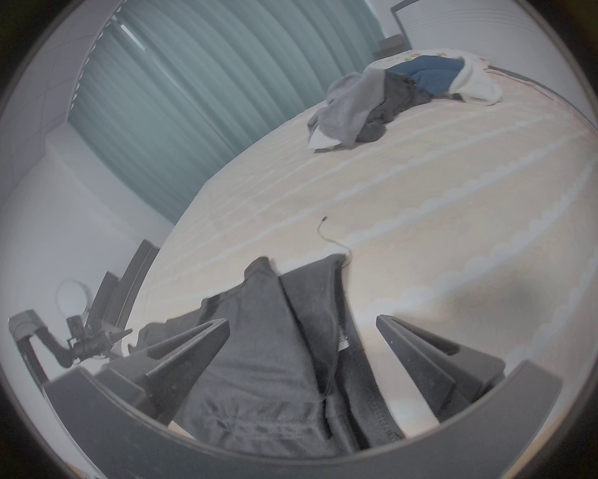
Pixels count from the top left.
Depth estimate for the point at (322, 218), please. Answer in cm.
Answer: I'd say 21.0 centimetres.
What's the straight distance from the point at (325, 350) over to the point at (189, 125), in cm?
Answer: Estimated: 195.4 centimetres.
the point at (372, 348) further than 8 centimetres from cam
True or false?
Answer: True
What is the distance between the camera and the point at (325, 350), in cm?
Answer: Somewhere near 11.2 centimetres.
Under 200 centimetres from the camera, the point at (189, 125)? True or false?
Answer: True
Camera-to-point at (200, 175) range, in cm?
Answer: 163.0 centimetres or so.
